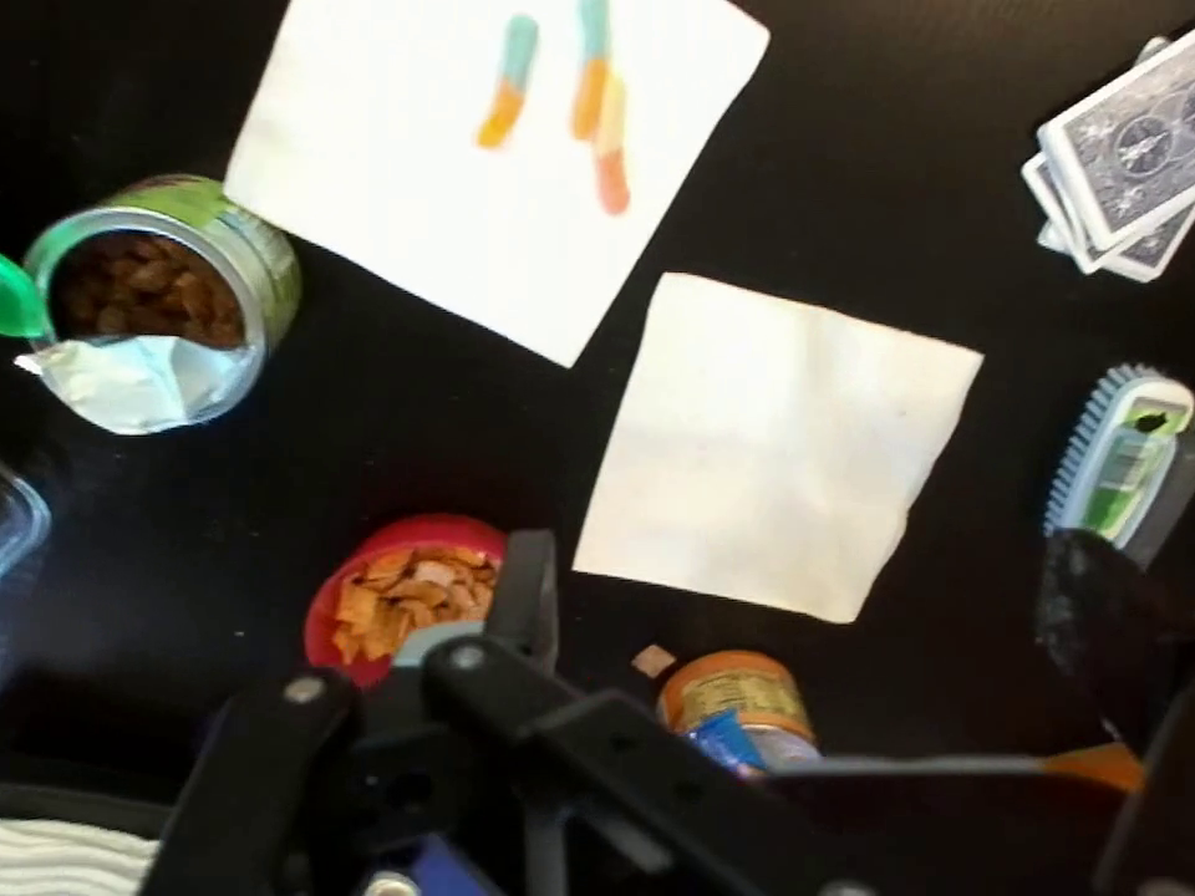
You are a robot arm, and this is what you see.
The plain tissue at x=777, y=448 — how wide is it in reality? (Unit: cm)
The plain tissue at x=777, y=448: about 16.8 cm.

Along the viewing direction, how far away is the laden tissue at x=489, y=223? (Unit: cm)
I'd estimate 39.6 cm.

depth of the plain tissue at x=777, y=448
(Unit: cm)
The camera is 46.4 cm from the plain tissue at x=777, y=448.

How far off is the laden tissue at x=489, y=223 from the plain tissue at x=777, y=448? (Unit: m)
About 0.180 m, straight-line.

